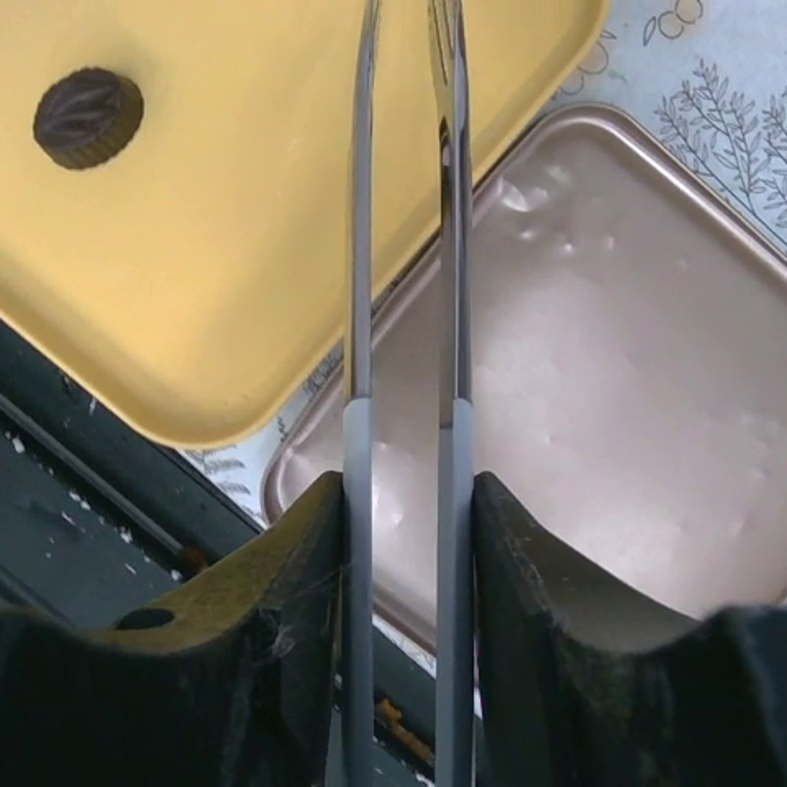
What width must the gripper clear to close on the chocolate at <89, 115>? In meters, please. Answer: 0.034 m
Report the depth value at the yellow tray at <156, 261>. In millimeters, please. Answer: 240 mm
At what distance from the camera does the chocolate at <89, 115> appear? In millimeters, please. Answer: 222 mm
